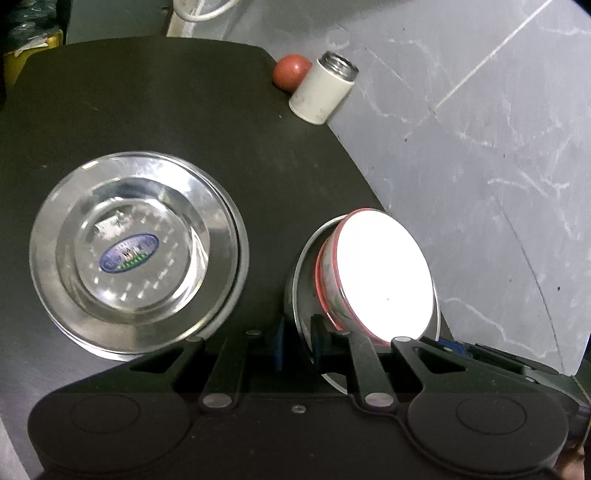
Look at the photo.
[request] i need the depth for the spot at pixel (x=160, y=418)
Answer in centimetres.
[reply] The depth is 4.7 centimetres.
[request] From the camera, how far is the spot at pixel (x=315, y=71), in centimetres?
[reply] The depth is 32.7 centimetres.
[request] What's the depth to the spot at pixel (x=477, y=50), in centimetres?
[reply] It's 20.6 centimetres away.
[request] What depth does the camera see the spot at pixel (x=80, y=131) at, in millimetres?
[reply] Approximately 198 millimetres.
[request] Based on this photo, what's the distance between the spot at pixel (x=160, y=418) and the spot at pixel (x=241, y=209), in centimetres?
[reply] Estimated: 22.4 centimetres.
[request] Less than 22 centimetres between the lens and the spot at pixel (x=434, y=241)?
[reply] No.
